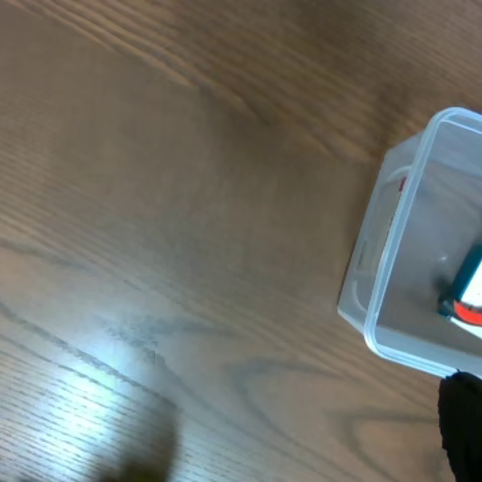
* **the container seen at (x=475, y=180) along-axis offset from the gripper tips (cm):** 32
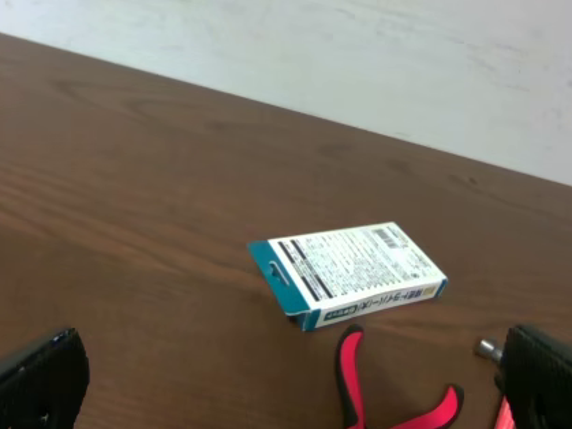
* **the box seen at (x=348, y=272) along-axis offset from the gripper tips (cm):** 21
